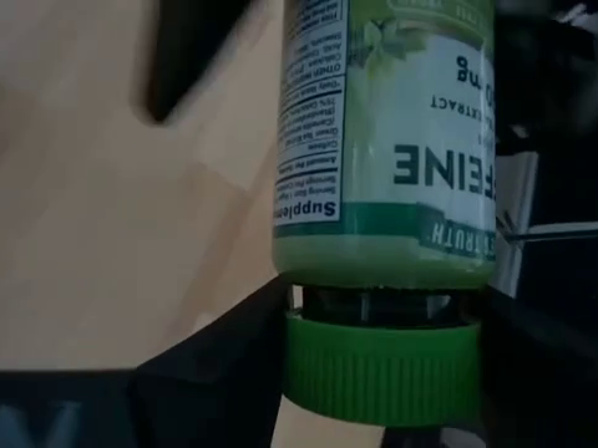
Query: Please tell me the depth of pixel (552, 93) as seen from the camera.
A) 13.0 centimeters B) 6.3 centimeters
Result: A
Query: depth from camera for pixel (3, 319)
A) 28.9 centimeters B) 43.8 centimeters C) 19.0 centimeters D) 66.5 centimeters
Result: C
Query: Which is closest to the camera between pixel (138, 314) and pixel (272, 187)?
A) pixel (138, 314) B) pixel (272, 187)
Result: A
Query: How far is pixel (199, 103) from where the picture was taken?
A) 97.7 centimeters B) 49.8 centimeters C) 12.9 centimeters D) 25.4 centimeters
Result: D
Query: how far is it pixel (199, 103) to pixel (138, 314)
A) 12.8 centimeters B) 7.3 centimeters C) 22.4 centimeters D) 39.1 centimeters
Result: A
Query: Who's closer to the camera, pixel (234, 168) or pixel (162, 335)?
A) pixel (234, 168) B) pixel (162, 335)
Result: B
